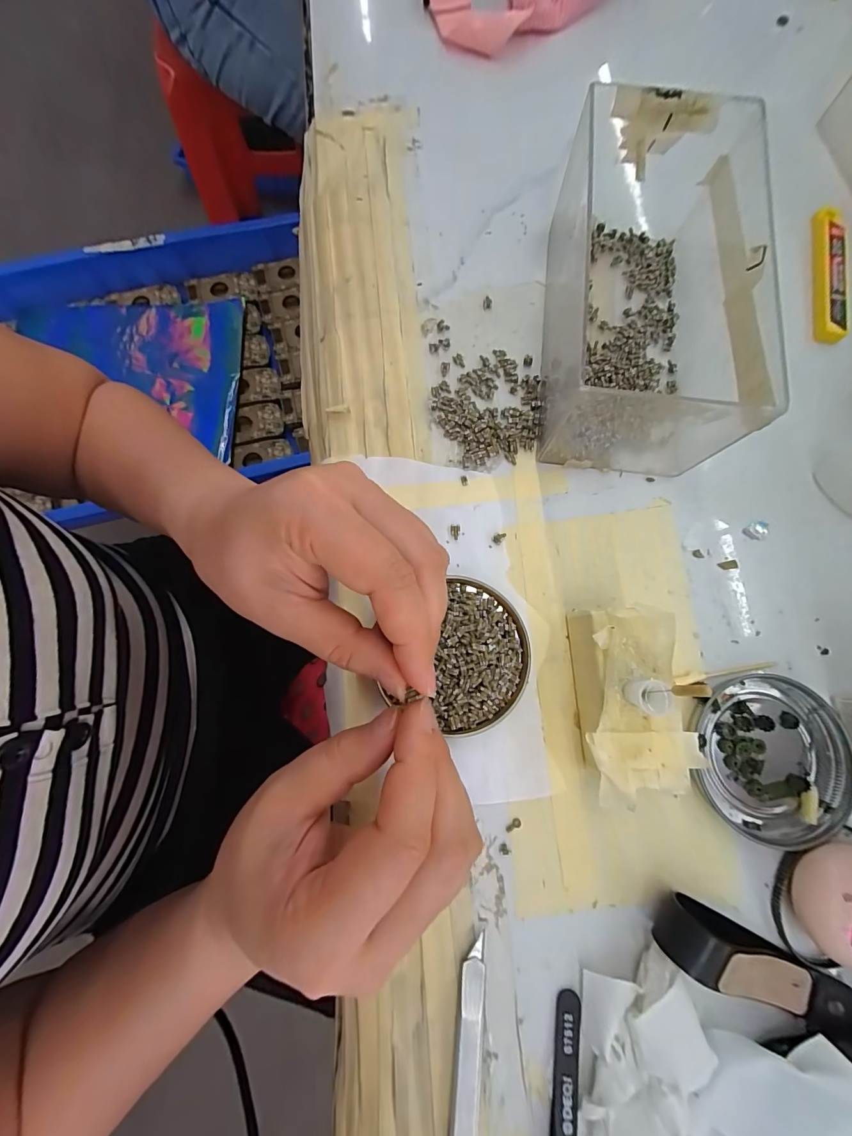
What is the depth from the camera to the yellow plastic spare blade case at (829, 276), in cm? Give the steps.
Edge pixels: (829, 208), (830, 344)
Actual span parallel to the image plane ≈ 9.0 cm
Span in pixels = √((830 − 829)² + (344 − 208)²) = 136 px
Focal length ≈ 400 px
Distance from the camera = focal length × actual span / span in pixels = 400 × 9.0 / 136 = 26.5 cm
